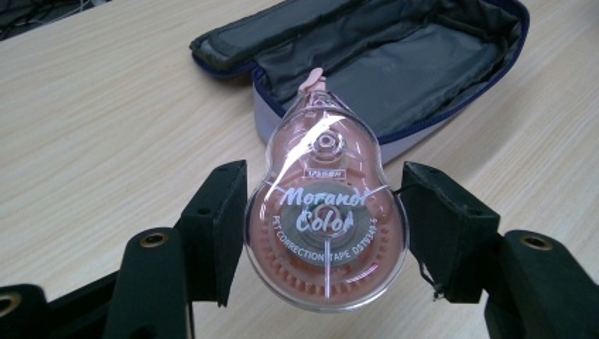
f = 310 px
Q: between the spot at pixel [65, 146] and the spot at pixel [332, 184] which is further from camera
A: The spot at pixel [65, 146]
Q: The spot at pixel [466, 78] is how far from the camera, in centimetres? A rough figure will do. Spell it out.
A: Twenty-four centimetres
Q: Give me the difference in range between the spot at pixel [3, 240] and the spot at pixel [211, 188], the first being farther. In centimetres, please. A rough figure will do. Spell it out.
A: Eleven centimetres
